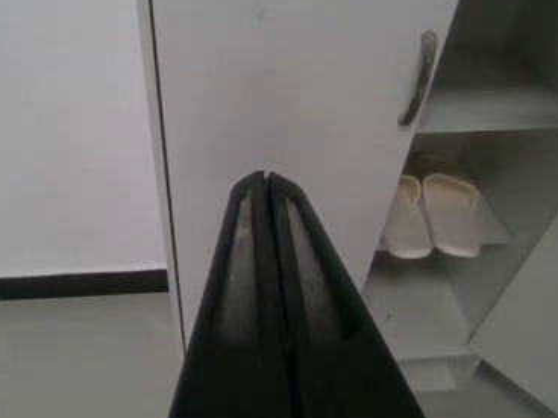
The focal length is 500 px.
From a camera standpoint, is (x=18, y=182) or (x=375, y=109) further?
(x=18, y=182)

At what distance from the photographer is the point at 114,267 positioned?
3.190 feet

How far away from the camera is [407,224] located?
2.469ft

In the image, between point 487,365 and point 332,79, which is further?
point 487,365

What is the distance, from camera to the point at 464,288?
903 mm

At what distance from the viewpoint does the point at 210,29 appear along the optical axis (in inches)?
14.55

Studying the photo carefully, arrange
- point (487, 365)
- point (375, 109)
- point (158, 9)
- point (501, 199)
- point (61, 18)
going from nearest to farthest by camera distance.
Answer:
point (158, 9)
point (375, 109)
point (61, 18)
point (501, 199)
point (487, 365)

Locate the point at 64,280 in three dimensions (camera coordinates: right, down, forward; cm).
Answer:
(-43.4, 14.5, 96.8)

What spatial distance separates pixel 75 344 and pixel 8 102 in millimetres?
489

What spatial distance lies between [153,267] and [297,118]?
63.4cm

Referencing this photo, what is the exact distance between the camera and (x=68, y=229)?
88.5 centimetres

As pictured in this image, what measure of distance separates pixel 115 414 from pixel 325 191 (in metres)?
0.612

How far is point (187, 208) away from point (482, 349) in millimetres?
590

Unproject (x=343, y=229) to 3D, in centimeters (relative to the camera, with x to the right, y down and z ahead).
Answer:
(7.0, 2.3, 57.6)

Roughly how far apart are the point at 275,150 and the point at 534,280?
17.89 inches

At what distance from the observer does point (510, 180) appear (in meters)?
0.767

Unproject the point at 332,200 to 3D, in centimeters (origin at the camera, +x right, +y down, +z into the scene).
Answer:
(5.5, -0.9, 53.6)

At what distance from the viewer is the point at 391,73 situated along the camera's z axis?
1.433ft

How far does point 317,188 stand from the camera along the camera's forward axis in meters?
0.517

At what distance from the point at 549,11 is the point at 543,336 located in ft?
1.454

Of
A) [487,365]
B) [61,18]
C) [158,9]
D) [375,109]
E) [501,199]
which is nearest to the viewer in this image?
[158,9]

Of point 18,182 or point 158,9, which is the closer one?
point 158,9

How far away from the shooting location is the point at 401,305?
92.1 cm
